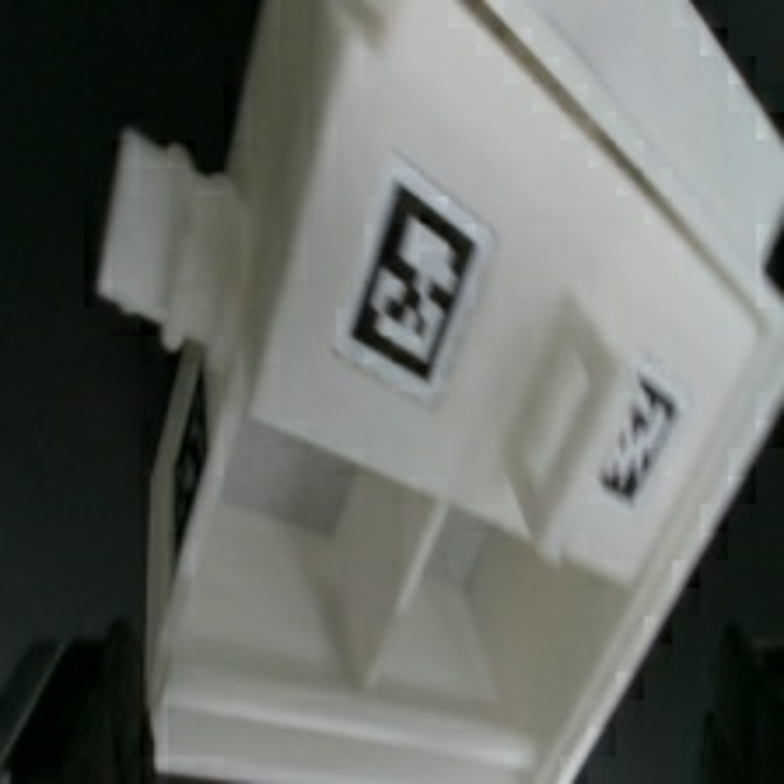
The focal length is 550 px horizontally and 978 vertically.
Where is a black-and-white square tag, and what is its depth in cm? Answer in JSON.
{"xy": [418, 288], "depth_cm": 10.7}
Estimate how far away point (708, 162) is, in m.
0.15
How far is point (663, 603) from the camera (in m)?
0.17
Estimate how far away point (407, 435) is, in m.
0.12
